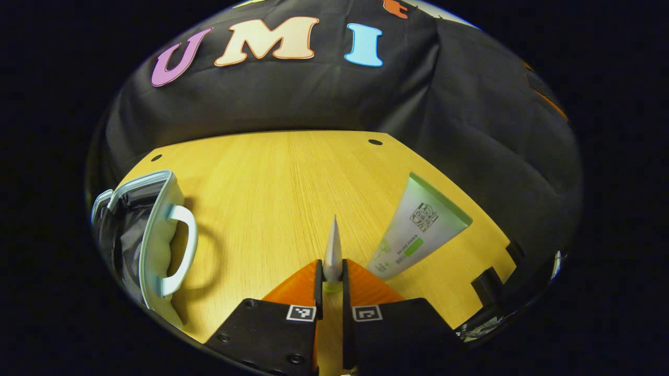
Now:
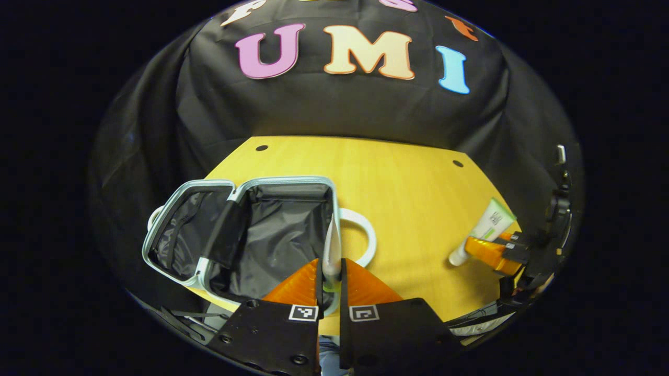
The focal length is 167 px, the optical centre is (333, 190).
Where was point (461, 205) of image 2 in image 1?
[379, 188]
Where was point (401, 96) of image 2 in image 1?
[298, 77]
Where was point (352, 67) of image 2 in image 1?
[243, 55]
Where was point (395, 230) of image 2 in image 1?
[258, 234]
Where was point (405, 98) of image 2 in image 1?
[303, 79]
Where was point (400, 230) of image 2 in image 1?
[266, 233]
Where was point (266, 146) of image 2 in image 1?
[161, 155]
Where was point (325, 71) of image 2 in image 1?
[216, 65]
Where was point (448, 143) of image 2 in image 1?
[363, 123]
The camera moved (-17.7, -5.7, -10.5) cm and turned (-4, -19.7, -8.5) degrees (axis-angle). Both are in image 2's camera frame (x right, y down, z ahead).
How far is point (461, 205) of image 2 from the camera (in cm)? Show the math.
Same point in image 1: (379, 188)
Lens distortion: too large to triangulate
Depth by eye ≈ 40.1 cm
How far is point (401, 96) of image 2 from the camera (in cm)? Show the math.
Same point in image 1: (298, 77)
Lens distortion: too large to triangulate
Depth by eye ≈ 51.1 cm
